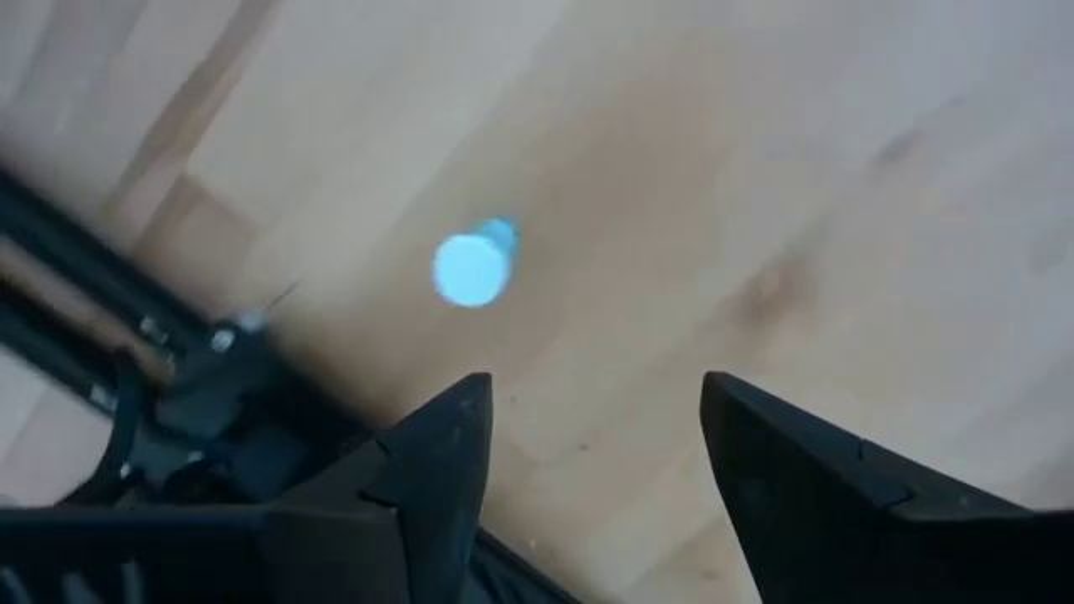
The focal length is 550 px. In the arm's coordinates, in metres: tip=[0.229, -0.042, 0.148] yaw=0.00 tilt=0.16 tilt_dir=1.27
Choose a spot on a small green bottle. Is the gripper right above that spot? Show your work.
Small green bottle: pixel (472, 269)
Spot straight below the gripper: (547, 282)
Gap right in the picture ≈ -0.031 m
Gap up in the picture ≈ 0.015 m
Picture right, in the arm's axes = (cos(yaw), sin(yaw)) = (cos(0.00), sin(0.00)) = (1.000, 0.000)
Picture up, in the arm's axes = (-sin(yaw), cos(yaw)) = (0.000, 1.000)
Move = gap right × picture right + gap up × picture up = -0.031 × (1.000, 0.000) + 0.015 × (0.000, 1.000) = (-0.031, 0.015) m
Target = tip + move = (0.229, -0.042) + (-0.031, 0.015) = (0.198, -0.027) m
Length of the move = √((-0.031)² + 0.015²) = 0.034 m
Lined up (within 0.02 m)? 0.034 ≥ 0.02, so no
